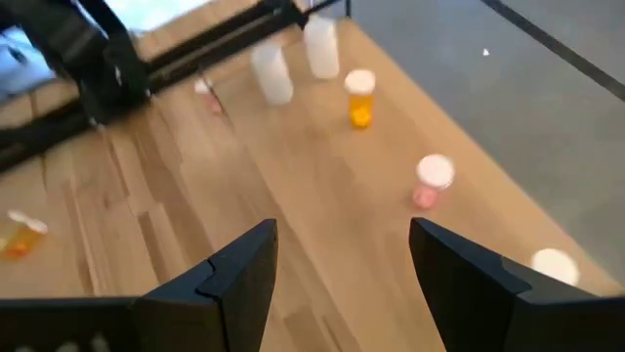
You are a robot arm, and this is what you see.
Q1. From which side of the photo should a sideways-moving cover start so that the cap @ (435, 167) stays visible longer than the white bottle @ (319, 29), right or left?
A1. left

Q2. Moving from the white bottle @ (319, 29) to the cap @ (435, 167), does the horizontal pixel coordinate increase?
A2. yes

